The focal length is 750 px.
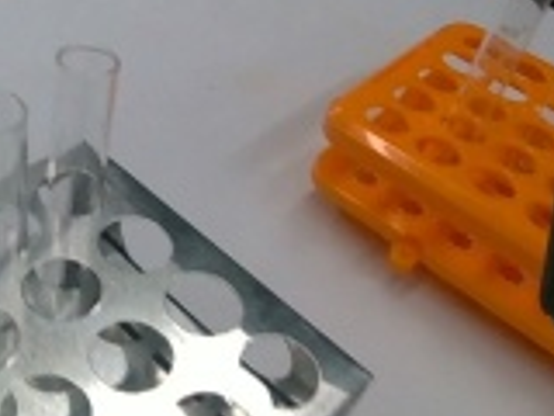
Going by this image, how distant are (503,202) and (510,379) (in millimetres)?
64

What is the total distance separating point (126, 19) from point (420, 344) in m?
0.226

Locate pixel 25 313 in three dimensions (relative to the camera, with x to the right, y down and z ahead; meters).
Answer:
(-0.056, 0.024, 0.163)

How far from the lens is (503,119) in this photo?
12.50 inches

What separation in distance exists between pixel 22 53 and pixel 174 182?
0.107 m

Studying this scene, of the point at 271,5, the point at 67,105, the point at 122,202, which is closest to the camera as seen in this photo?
the point at 67,105

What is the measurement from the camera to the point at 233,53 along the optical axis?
393mm

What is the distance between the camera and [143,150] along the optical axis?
0.322 m

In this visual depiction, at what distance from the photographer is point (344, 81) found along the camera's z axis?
40.0 centimetres

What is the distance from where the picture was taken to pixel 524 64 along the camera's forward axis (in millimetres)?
357

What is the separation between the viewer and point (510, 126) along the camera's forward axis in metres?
0.315

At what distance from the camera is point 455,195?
0.905ft

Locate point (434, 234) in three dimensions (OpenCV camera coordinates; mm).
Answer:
(59, 10, 301)

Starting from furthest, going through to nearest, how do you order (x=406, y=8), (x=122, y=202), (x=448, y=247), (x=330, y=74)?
(x=406, y=8) → (x=330, y=74) → (x=448, y=247) → (x=122, y=202)

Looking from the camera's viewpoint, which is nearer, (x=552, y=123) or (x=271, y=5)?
(x=552, y=123)

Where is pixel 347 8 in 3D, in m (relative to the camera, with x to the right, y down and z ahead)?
(0.041, -0.120, 0.456)

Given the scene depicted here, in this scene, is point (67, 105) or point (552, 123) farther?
point (552, 123)

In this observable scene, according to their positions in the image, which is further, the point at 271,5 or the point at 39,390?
the point at 271,5

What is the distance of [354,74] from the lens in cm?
40.6

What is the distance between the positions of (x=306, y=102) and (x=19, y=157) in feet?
0.757

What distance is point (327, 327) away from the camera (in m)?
0.280

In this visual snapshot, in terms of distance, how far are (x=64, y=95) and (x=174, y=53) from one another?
0.213 m

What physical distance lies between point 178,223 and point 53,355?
0.169ft
